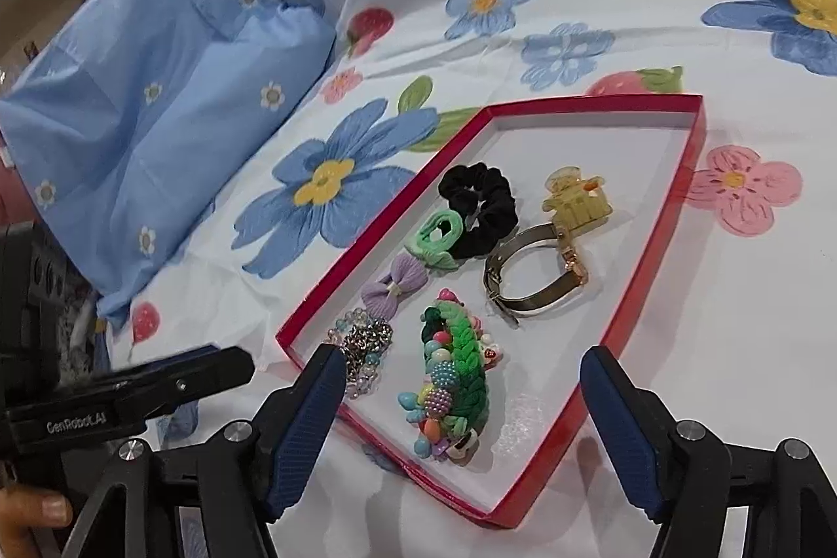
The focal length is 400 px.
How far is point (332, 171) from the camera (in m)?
0.46
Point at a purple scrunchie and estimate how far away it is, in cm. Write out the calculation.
Position in the image: (405, 278)
Edges: (368, 312), (418, 260)
Span in pixels = √((418 − 368)² + (312 − 260)²) = 72 px
Physical span ≈ 5.1 cm
Depth = focal length × physical span / span in pixels = 400 × 5.1 / 72 = 28.3 cm
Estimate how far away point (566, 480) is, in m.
0.14
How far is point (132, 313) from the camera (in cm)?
42.9
